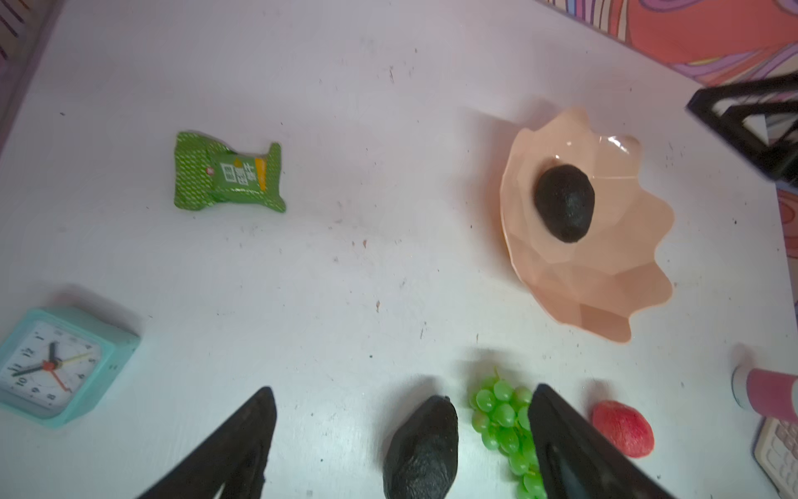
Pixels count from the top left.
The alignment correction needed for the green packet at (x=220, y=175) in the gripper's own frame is 16.1 centimeters to the left and 2.7 centimeters up.
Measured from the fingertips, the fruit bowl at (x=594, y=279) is 37.0 centimeters away.
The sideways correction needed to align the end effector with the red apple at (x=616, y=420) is 24.6 centimeters to the right.
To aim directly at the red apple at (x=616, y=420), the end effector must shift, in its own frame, down.
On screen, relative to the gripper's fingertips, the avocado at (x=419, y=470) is lower.
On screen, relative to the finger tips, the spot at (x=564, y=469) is lower.
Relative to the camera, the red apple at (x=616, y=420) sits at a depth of 31.5 centimeters.
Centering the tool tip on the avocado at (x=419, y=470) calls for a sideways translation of 1.7 centimeters to the right.
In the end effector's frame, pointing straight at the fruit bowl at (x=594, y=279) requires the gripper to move down.
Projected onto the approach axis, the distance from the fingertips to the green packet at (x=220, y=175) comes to 19.4 centimeters.
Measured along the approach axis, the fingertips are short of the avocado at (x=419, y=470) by 6.8 centimeters.
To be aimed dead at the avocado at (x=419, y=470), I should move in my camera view down.
